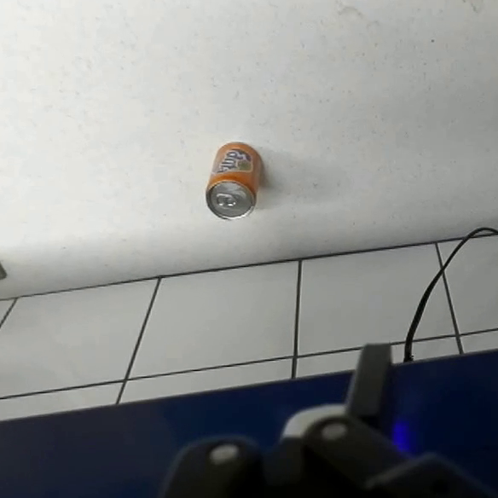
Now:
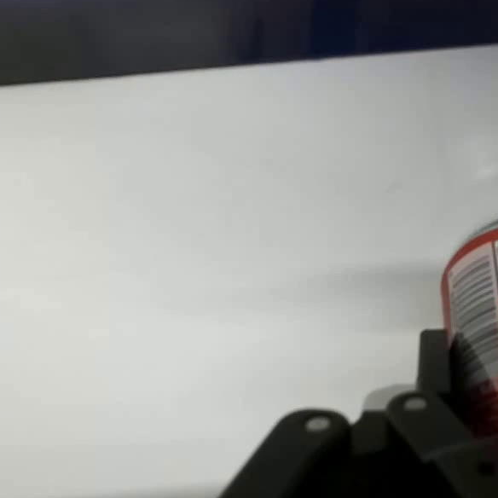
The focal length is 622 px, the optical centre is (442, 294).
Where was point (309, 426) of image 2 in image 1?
on the gripper
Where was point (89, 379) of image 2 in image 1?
out of view
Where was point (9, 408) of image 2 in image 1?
out of view
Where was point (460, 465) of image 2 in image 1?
on the gripper
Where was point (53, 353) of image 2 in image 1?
out of view
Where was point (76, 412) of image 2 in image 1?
out of view
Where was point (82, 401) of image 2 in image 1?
out of view
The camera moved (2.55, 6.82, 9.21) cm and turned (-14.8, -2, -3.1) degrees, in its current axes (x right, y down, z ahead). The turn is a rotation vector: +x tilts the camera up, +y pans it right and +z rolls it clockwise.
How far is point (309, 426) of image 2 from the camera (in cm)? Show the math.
Match in image 1: it moves with the camera, so can't triangulate
Depth ≈ 11.5 cm
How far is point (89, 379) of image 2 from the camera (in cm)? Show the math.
Match in image 1: out of view, so can't triangulate
Depth ≈ 22.3 cm
